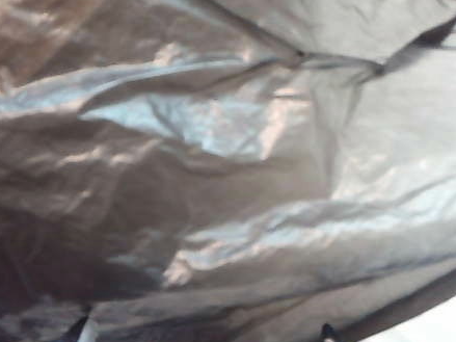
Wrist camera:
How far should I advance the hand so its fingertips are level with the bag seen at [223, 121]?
10 millimeters
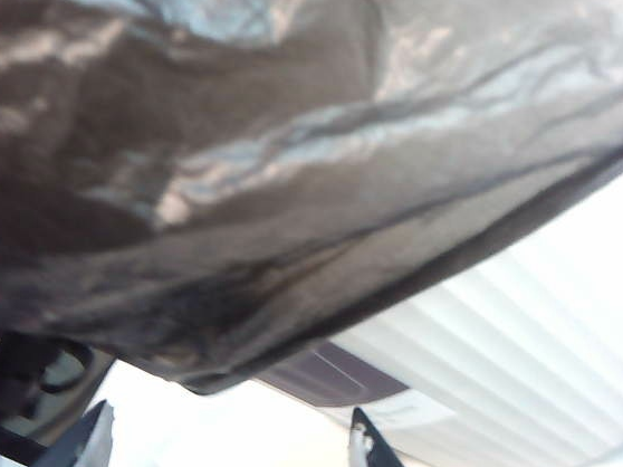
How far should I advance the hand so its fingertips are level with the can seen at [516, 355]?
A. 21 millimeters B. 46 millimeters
B.
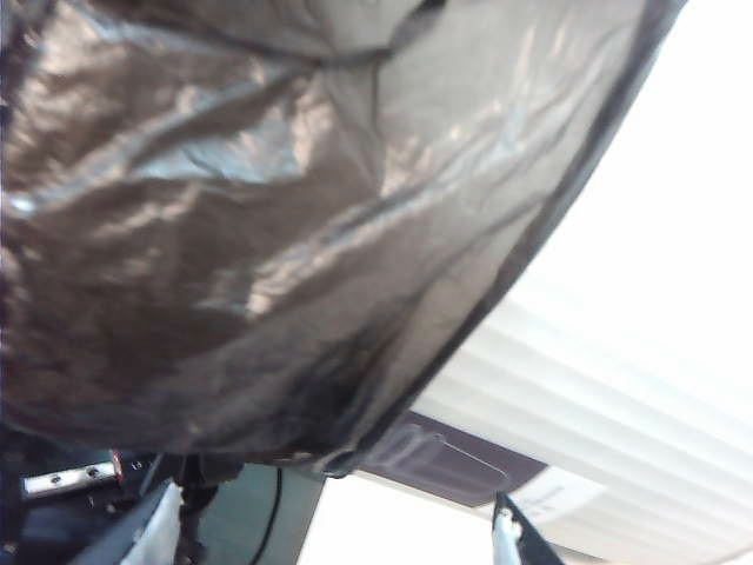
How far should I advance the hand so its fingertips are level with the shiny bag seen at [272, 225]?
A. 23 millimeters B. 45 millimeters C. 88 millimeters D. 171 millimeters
A.
